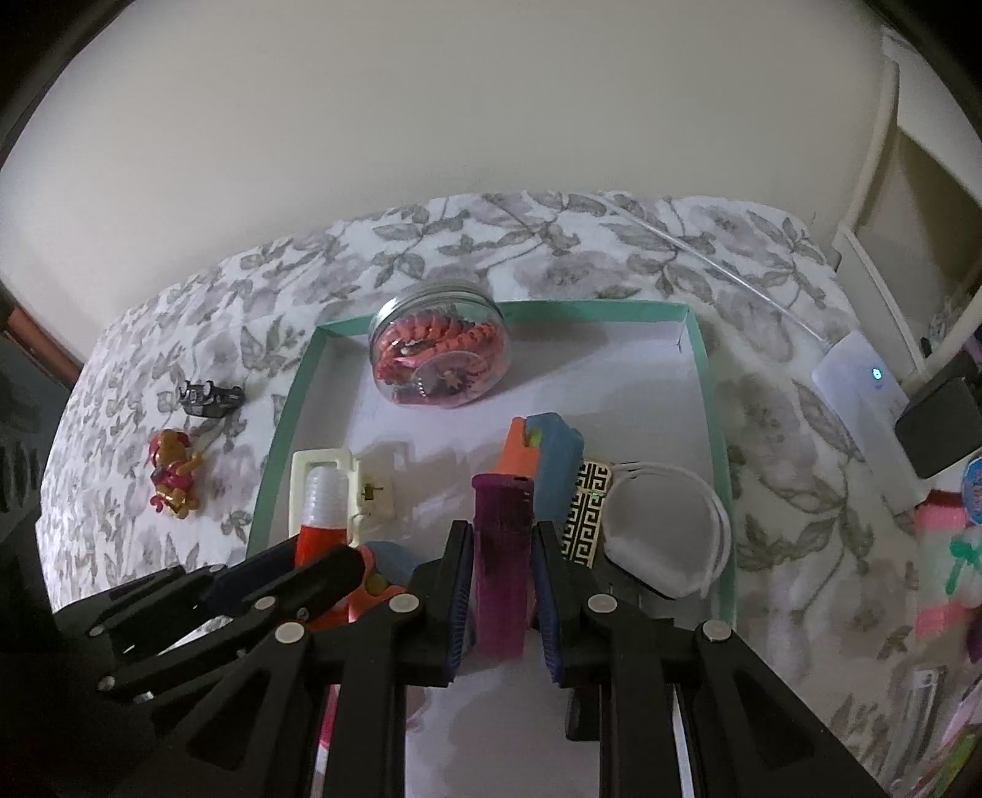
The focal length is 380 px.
### I'm curious how wide the bead jar is. I need it in centimeters. A rough figure will do.
7

### checking depth order, the bead jar or the translucent purple plastic lighter nearer the camera?
translucent purple plastic lighter

### So how far away from us is the shallow teal-edged box at 588,311 in this picture in centimeters? A rough figure will do.
20

### Find the distance between the bead jar at 437,342 and the translucent purple plastic lighter at 502,499. I need it in centimeters. A rough figure will do.
8

